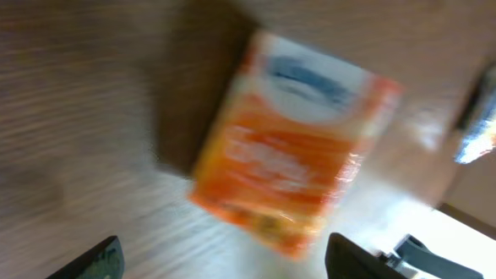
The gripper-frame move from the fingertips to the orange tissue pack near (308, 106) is 3.2 centimeters right, 4.2 centimeters up and 3.0 centimeters forward.
